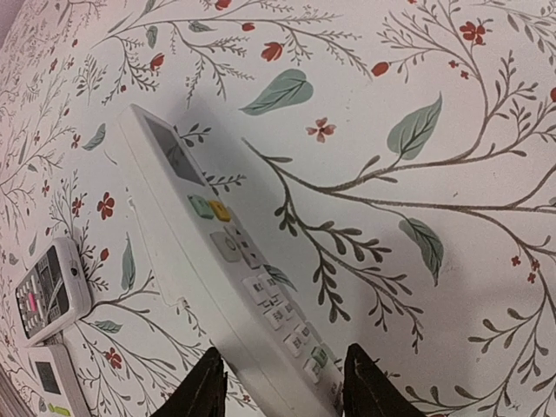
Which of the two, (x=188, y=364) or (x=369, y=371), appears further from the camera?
(x=188, y=364)

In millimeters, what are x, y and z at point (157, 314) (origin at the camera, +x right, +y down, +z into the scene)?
(-63, 56, 139)

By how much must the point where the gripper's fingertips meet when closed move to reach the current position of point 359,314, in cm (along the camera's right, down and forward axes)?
(3.0, -1.1, 1.3)

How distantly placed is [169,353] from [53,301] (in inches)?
3.74

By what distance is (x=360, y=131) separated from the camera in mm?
113

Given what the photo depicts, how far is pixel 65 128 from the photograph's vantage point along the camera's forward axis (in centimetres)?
18.7

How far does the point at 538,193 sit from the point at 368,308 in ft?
0.274

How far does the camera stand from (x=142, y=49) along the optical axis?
0.535 ft

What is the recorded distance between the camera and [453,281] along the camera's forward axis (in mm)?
96

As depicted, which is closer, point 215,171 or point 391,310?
point 391,310

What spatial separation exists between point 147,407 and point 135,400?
0.035 feet

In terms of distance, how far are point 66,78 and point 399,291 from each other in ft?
0.958

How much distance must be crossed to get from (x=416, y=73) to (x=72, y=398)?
0.293 m

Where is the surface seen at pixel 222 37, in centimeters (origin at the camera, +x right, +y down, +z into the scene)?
(-3.1, -9.2, 14.1)

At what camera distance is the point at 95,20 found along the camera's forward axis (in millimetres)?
197

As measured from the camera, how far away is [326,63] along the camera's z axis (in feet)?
0.395

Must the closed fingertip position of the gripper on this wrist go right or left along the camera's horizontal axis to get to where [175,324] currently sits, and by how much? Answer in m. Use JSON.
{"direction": "left", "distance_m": 0.054}

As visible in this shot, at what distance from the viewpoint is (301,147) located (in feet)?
0.396

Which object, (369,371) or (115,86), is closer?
(369,371)

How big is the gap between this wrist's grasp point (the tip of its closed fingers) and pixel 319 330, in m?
0.023

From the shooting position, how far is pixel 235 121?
13.2 centimetres

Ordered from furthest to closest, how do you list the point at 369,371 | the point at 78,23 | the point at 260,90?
the point at 78,23 → the point at 260,90 → the point at 369,371

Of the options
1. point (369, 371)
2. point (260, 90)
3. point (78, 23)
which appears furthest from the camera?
point (78, 23)

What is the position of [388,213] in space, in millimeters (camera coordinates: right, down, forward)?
(41, 2, 107)

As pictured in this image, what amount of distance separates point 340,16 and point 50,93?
260 mm

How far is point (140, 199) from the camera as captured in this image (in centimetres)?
9.6

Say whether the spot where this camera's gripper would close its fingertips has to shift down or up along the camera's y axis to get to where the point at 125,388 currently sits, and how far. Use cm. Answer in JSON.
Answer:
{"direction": "down", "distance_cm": 6.2}
